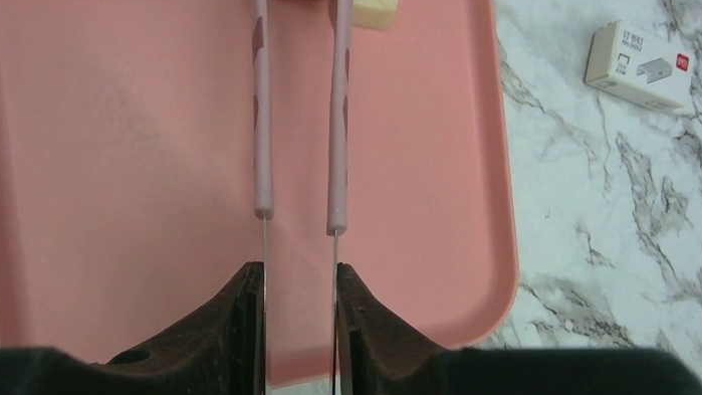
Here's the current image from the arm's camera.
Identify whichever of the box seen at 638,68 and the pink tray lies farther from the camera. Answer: I think the box.
